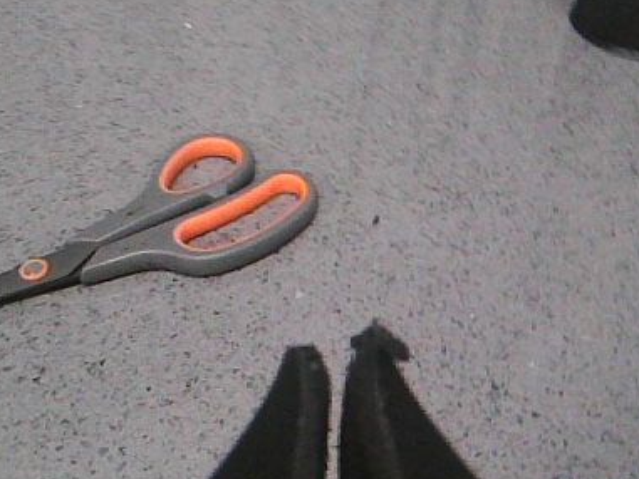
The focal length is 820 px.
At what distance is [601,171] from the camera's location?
0.389 meters

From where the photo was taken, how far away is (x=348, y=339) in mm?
317

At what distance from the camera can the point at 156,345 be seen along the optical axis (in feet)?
1.024

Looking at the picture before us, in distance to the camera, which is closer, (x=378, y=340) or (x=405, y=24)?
(x=378, y=340)

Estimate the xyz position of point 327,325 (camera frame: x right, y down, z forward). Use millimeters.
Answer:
(3, 33, 322)

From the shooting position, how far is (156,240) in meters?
0.335

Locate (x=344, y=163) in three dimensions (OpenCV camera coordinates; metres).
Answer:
(0.012, -0.036, 0.389)

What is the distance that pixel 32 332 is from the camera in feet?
1.033

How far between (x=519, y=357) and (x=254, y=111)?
0.599ft

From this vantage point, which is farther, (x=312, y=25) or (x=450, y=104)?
(x=312, y=25)

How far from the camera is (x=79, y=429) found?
0.287 metres

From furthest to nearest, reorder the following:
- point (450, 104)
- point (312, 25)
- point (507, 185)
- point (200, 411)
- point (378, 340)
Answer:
point (312, 25) > point (450, 104) > point (507, 185) > point (378, 340) > point (200, 411)

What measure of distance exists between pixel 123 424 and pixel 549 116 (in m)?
0.257

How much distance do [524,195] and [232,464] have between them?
31.3cm

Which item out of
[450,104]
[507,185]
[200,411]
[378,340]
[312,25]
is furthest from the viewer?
[312,25]

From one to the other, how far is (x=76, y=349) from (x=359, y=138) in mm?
168

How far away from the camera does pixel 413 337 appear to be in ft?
1.046

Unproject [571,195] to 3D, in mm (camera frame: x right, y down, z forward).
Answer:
(116, -20, 377)

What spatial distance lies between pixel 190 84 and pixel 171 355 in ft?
0.559

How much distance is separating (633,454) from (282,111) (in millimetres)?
225

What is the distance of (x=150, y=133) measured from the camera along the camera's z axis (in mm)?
399

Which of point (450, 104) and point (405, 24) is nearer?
point (450, 104)

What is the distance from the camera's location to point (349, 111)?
1.364 ft
